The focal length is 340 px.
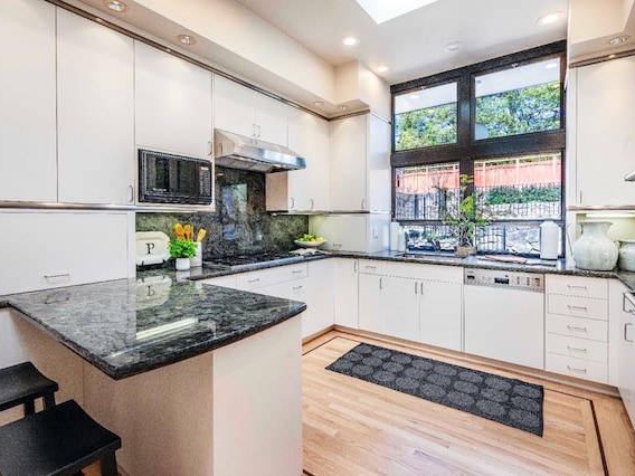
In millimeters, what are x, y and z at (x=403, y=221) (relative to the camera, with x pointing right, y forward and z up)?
(1078, 4233, 206)

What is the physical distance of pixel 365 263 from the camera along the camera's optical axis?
11.9ft

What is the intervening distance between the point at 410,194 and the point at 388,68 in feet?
4.81

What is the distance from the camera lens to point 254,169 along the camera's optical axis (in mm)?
3612

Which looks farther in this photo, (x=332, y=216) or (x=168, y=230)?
(x=332, y=216)

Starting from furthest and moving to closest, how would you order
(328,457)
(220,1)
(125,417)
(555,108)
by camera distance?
(555,108)
(220,1)
(328,457)
(125,417)

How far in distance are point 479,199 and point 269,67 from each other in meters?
2.53

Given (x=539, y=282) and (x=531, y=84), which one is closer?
(x=539, y=282)

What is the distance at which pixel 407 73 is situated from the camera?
152 inches

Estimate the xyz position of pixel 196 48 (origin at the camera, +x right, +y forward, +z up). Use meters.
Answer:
(-0.91, 2.55, 1.42)

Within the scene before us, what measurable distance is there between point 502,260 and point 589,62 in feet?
5.65

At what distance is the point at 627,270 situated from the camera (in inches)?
98.0

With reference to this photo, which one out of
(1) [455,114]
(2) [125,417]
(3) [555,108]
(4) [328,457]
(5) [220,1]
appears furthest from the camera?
(1) [455,114]

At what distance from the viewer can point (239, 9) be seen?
2657 mm

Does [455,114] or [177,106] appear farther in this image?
[455,114]

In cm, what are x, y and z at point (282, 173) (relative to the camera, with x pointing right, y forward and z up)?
(-38, 364, 69)

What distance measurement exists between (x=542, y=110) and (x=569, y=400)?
2.64m

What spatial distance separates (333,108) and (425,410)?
314cm

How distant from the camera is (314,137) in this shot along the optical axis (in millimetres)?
3913

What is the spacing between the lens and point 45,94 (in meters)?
1.90

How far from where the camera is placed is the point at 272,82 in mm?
3149

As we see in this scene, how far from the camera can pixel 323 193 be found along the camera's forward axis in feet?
13.3

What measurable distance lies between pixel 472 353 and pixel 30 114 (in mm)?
3579
